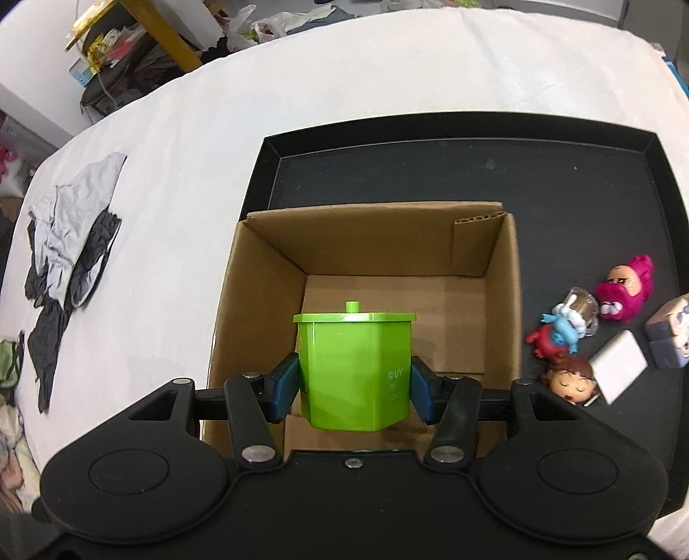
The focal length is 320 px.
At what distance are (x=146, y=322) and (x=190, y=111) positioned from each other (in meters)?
0.349

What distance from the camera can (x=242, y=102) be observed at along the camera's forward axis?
386mm

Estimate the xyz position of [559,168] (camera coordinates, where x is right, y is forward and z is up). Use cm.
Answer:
(18.9, 23.6, 10.7)

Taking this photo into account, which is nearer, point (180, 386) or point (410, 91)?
point (180, 386)

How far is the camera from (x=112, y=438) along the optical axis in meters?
0.050

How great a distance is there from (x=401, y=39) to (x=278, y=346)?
408mm

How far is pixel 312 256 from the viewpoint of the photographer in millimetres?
223

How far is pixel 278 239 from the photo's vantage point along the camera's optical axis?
205 millimetres

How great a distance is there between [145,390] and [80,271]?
264 mm

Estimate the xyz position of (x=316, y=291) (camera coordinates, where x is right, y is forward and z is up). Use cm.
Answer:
(-3.0, 25.8, -0.5)

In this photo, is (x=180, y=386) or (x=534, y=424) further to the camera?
(x=180, y=386)

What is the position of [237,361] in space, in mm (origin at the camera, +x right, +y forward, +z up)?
(-71, 184, -47)

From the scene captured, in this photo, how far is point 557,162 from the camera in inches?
9.38

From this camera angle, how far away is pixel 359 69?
0.338 m

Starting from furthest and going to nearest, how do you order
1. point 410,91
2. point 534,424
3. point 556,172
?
point 410,91 > point 556,172 > point 534,424

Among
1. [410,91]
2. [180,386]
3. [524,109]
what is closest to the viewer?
[180,386]

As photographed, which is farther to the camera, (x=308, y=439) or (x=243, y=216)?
(x=243, y=216)

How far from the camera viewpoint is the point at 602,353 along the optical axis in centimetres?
17.9

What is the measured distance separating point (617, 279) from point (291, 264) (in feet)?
0.821

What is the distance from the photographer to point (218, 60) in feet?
1.494

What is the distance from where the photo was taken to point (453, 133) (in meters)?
0.268

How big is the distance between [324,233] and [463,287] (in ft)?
0.357

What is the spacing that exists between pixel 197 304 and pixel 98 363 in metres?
0.227
